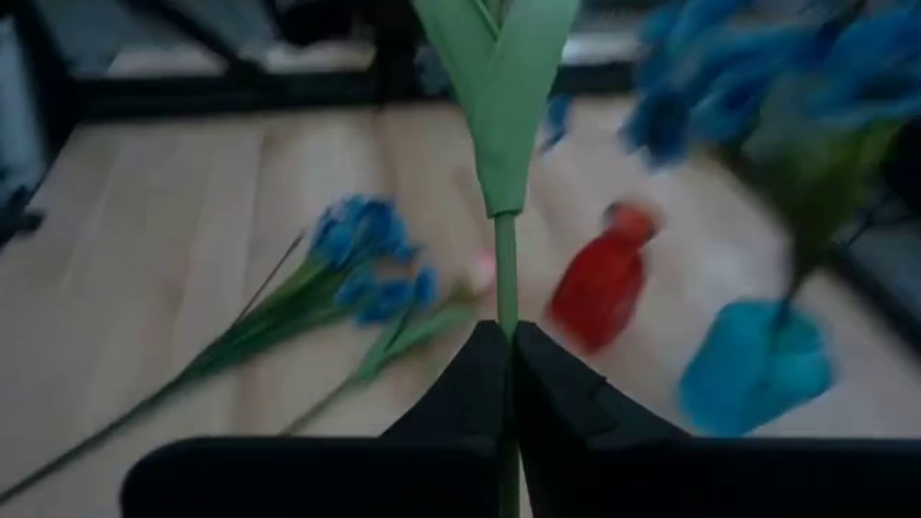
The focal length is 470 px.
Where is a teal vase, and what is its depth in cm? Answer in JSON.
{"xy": [759, 371], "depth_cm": 27.4}
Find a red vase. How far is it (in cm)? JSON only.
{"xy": [593, 302], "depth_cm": 33.1}
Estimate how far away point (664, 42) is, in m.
0.214
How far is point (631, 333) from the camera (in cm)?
37.2
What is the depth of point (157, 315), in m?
0.346
